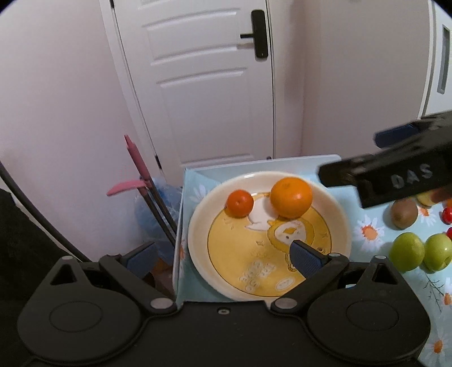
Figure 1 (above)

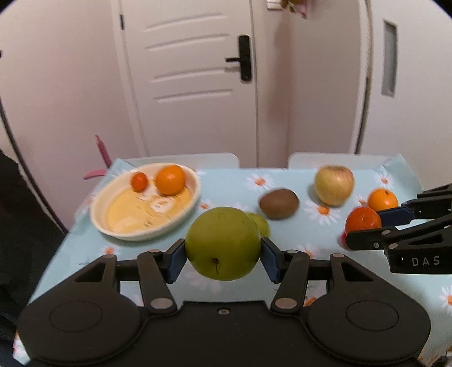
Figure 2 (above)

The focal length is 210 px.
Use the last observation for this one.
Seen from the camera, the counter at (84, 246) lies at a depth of 285 mm.
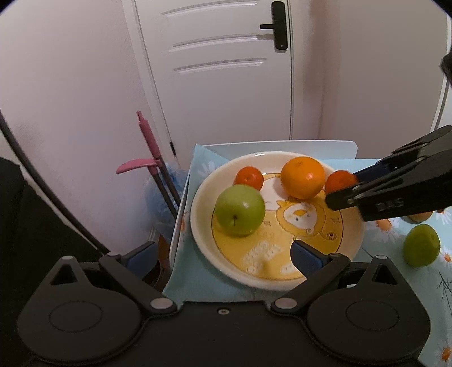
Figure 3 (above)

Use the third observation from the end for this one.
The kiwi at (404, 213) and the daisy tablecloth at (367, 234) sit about 69 mm from each other.
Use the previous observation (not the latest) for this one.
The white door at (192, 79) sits 1072 mm from the camera.
